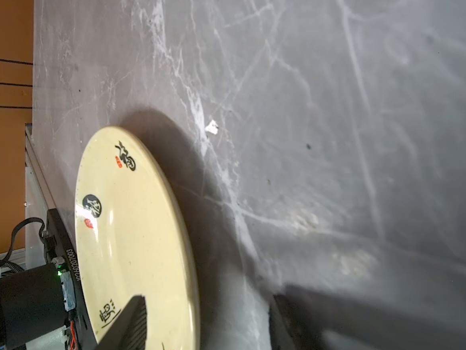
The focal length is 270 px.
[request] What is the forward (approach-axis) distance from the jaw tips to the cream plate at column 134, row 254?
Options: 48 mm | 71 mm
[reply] 71 mm
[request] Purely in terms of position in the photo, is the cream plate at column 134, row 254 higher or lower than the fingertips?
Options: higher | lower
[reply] higher
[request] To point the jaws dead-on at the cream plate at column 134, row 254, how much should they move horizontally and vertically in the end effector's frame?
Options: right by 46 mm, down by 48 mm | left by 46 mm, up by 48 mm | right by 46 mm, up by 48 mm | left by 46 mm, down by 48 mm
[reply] left by 46 mm, down by 48 mm
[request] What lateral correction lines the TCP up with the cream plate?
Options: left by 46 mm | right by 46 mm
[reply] left by 46 mm
